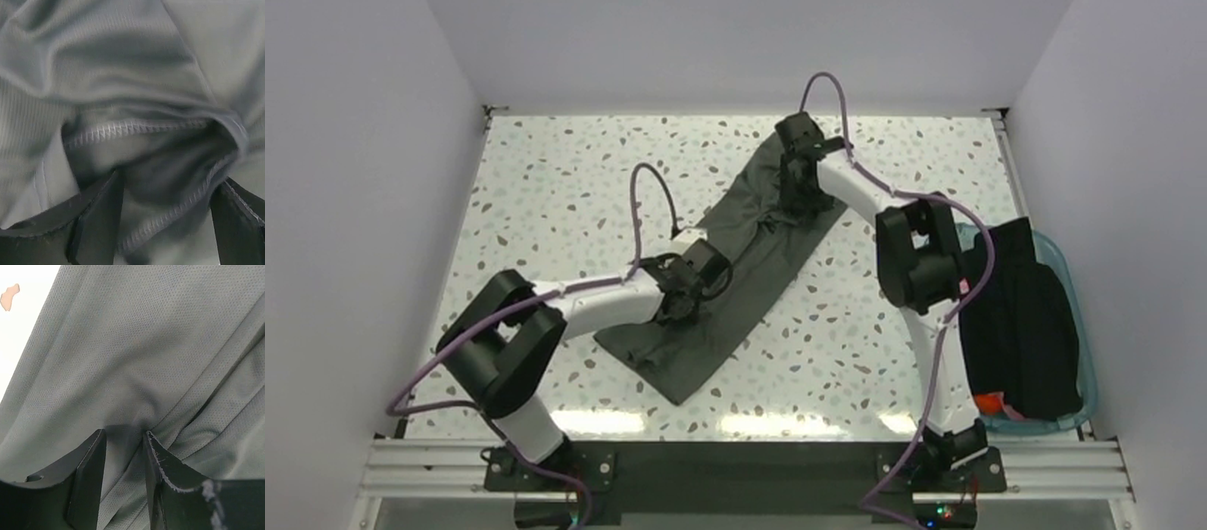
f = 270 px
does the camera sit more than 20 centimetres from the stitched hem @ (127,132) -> Nope.
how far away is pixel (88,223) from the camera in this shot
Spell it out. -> Nine centimetres.
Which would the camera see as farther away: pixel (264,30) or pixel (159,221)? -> Pixel (159,221).
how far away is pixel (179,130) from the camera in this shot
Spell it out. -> Thirteen centimetres.
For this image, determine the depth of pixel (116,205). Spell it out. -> Thirteen centimetres.
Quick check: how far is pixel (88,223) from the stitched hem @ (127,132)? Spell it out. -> Five centimetres.
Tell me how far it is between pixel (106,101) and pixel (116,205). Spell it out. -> Five centimetres.
